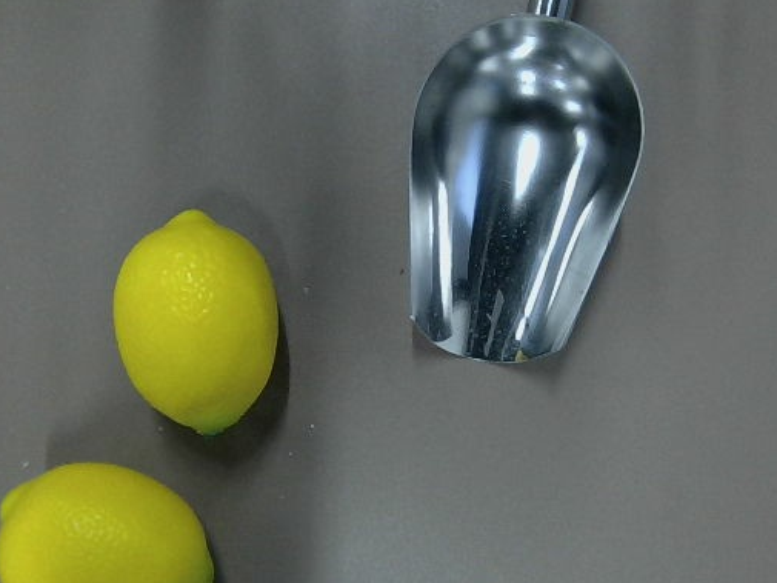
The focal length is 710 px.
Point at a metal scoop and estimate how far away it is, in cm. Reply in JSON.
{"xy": [528, 120], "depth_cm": 30.3}
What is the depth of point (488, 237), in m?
0.31
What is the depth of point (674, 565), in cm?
33.0
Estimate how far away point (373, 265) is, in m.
0.34
